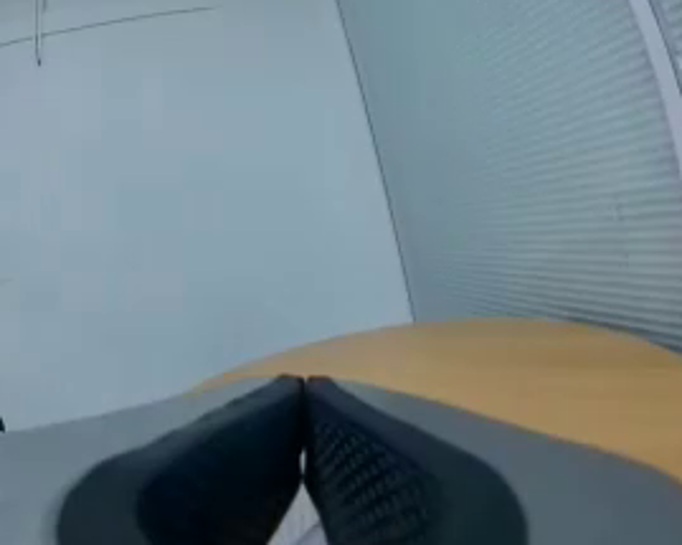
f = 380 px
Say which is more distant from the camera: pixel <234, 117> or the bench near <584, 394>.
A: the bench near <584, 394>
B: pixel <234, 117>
B
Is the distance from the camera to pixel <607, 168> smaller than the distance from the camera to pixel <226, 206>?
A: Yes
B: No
A
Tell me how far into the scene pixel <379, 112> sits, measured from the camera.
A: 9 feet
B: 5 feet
B
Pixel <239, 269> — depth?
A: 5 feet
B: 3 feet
A
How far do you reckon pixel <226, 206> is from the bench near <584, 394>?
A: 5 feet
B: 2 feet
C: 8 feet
A
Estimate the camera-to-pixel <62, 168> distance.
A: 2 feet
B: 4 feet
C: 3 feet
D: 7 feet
B
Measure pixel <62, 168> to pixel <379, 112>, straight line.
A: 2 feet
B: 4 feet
B
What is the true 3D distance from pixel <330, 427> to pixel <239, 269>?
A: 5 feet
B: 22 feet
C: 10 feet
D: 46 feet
A
